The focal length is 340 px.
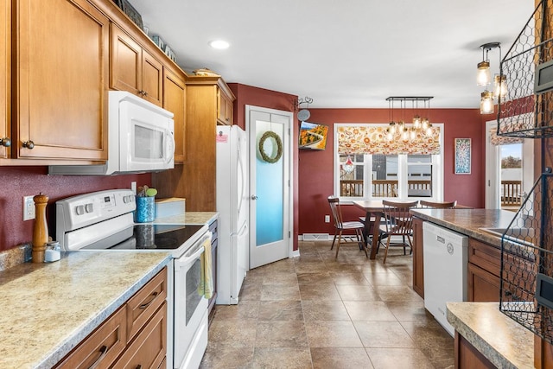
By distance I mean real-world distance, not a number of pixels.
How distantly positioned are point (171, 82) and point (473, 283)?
8.81 ft

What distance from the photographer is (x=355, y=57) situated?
133 inches

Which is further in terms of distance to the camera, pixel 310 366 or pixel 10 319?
pixel 310 366

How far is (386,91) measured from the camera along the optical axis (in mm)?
4785

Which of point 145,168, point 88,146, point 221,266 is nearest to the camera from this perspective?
point 88,146

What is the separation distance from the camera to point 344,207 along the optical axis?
602 centimetres

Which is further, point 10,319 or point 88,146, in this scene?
point 88,146

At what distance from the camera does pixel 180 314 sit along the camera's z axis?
1.80 meters

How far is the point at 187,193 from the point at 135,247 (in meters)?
1.40

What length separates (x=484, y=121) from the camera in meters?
5.96

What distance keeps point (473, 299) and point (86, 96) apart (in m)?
2.56

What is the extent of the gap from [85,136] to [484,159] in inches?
249

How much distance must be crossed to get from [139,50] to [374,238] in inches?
150

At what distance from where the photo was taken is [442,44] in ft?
10.00

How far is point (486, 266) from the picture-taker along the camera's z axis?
6.88ft

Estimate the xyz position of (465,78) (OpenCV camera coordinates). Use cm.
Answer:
(230, -129, 412)

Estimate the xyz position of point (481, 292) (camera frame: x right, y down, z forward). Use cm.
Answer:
(130, 69, 215)

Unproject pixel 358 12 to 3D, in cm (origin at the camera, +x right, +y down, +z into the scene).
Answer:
(58, -123, 243)

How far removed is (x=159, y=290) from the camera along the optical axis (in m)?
1.57

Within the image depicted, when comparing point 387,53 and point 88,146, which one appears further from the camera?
point 387,53

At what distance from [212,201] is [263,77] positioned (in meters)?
1.74

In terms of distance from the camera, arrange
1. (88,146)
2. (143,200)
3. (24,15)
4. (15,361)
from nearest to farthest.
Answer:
1. (15,361)
2. (24,15)
3. (88,146)
4. (143,200)

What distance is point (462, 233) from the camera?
7.73 ft
